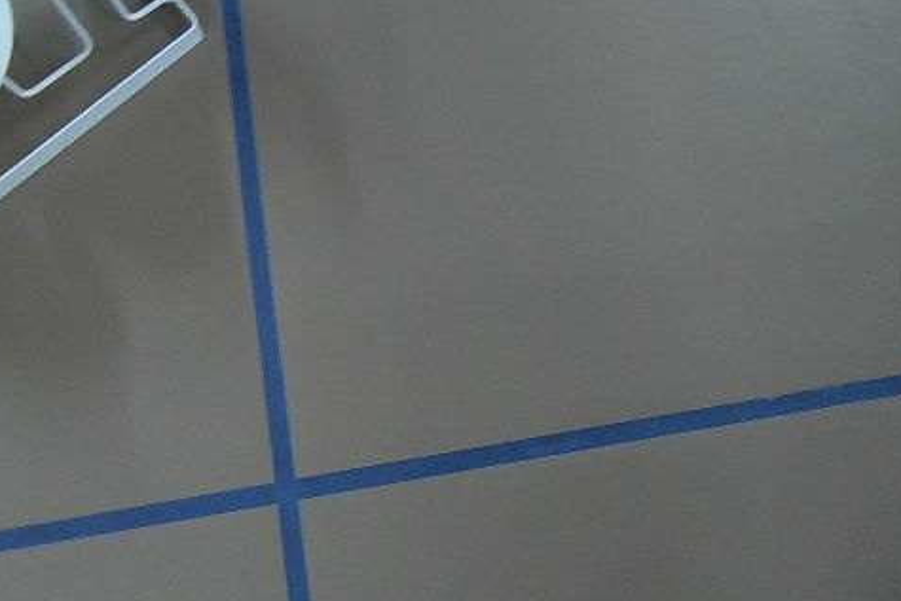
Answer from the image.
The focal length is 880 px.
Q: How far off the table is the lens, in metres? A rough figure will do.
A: 0.43
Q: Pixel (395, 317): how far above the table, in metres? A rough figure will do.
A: 0.00
